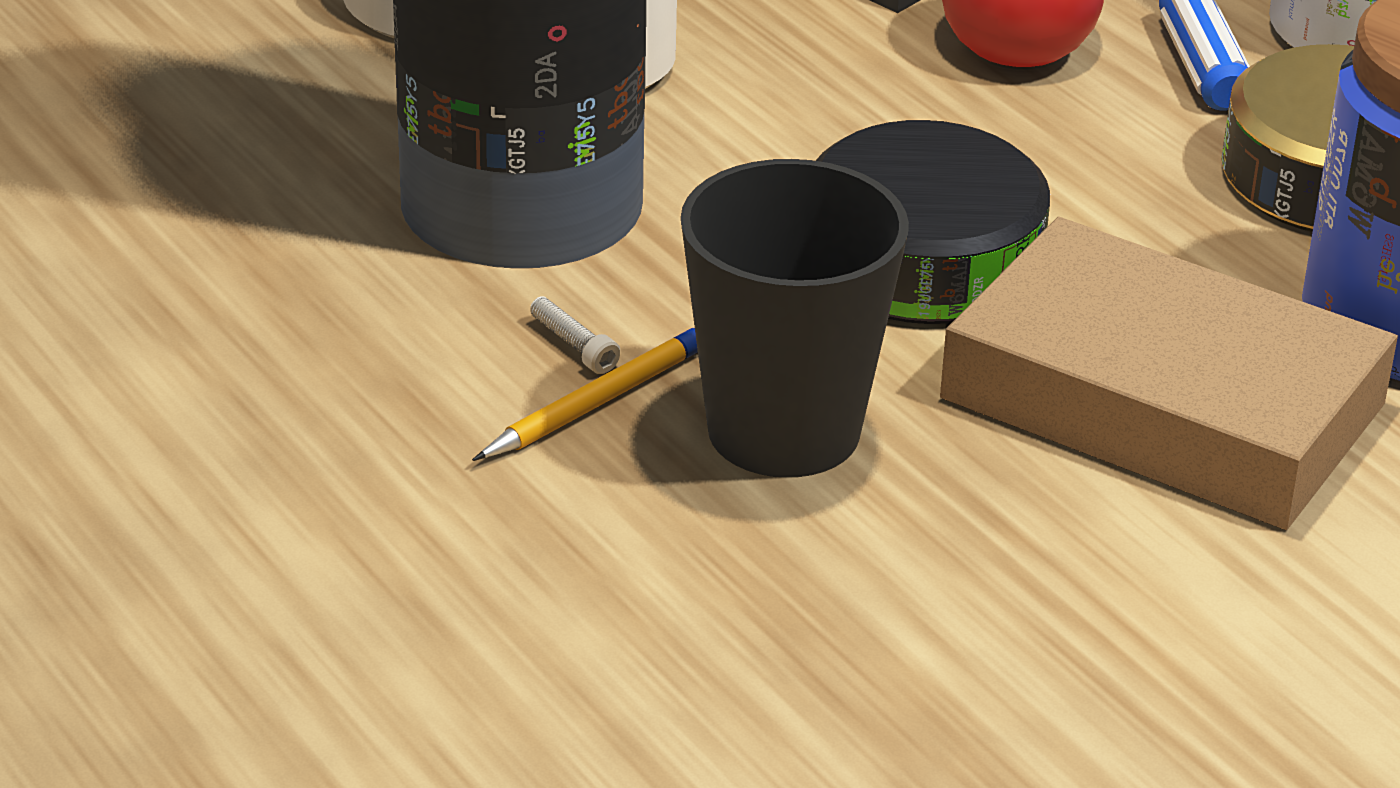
Question: Give me the range from the camera to the box at 1169,370.
A: 0.282 m
B: 0.541 m
C: 1.996 m
D: 1.039 m
Answer: D

Question: Distance of the cup at 790,333 relative to the pen at 593,394?
A: 0.531 m
B: 0.166 m
C: 0.093 m
D: 0.297 m
Answer: C

Question: What's the length of the vector from the bolt at 578,336 to the box at 1169,370?
A: 0.139 m
B: 0.097 m
C: 0.199 m
D: 0.068 m
Answer: C

Question: Q: distance between the spot at pixel 674,27 and the spot at pixel 1202,679?
A: 0.230 m
B: 0.378 m
Answer: B

